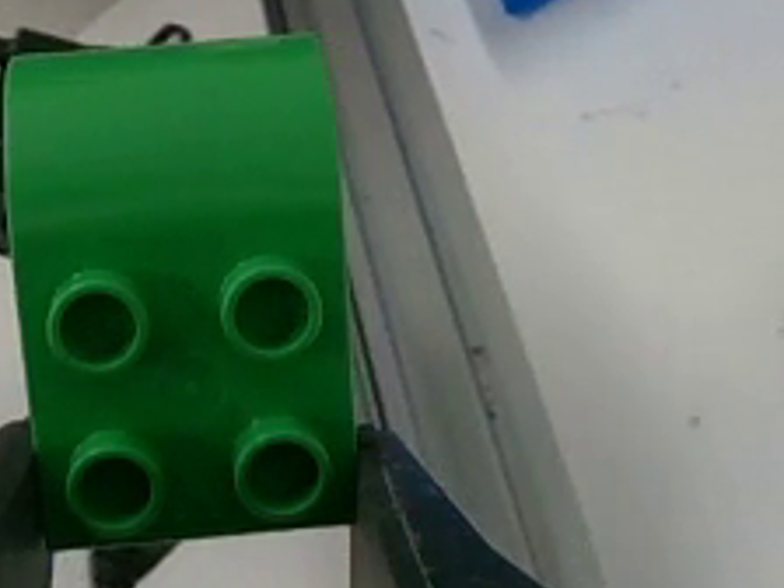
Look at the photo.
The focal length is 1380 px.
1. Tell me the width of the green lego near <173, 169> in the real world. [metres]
0.031m.
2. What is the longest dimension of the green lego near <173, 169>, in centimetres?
4.8cm.
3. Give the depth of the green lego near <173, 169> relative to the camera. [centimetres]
12.9cm.
